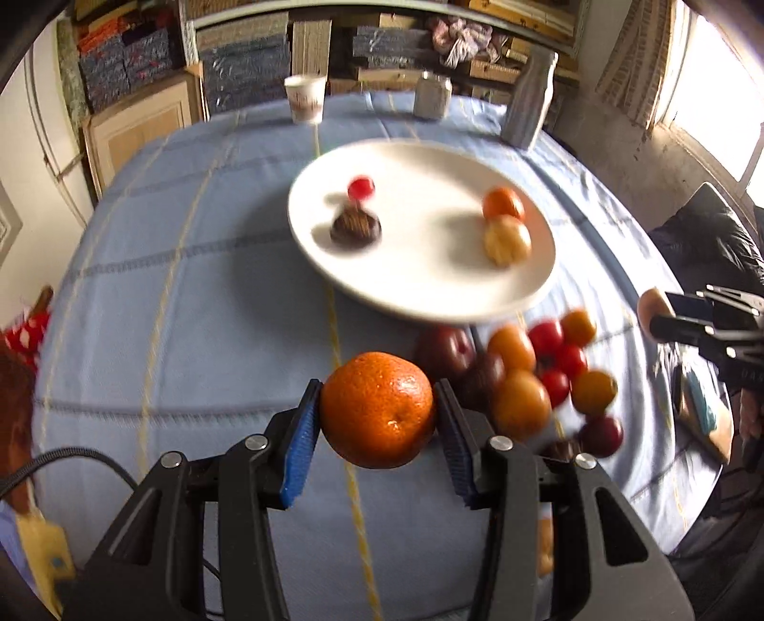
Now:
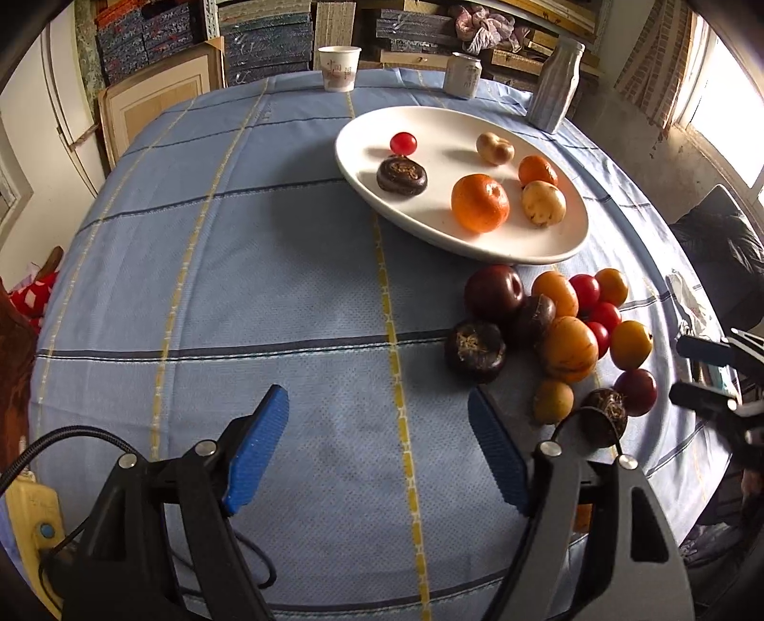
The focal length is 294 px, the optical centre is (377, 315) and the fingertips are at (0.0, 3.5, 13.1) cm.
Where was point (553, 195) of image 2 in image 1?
[515, 232]
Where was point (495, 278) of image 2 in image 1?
[440, 345]
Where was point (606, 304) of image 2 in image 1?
[570, 347]
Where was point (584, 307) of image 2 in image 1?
[545, 355]
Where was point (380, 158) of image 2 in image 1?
[337, 206]
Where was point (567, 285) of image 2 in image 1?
[523, 338]
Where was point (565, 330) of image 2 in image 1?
[513, 392]
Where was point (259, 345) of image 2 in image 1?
[223, 406]
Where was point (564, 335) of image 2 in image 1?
[513, 396]
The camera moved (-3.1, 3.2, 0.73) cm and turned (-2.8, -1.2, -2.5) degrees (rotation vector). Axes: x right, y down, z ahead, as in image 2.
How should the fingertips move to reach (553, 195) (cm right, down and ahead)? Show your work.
In image 1: (515, 232)
Lens distortion: too large to triangulate
Depth ≈ 21.5 cm
Right of the camera ≈ 15.9 cm
Down from the camera ≈ -10.9 cm
Offset = (right, down, depth) - fingertips = (15.9, -10.9, 21.5) - (0.0, 3.5, 13.1) = (15.9, -14.4, 8.4) cm
Between the fingers? no
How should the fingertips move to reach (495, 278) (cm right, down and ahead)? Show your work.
In image 1: (440, 345)
Lens distortion: small
Without the rotation = (440, 345) rotated by (2.8, 1.2, 2.5) degrees = (445, 334)
Shift in y = 334 - 278 = 56 px
Pixels from centre = 334 - 315 = 19 px
Depth = (focal length · move down - pixels from centre · move ahead) / shift = (294 · 3.2 - 19 · 0.73) / 56 = (940.8 - 13.87) / 56 = 926.93 / 56 = 16.6 cm
Right of the camera ≈ 7.1 cm
Down from the camera ≈ -2.2 cm
Offset = (right, down, depth) - fingertips = (7.1, -2.2, 16.6) - (0.0, 3.5, 13.1) = (7.1, -5.7, 3.5) cm
Between the fingers? no
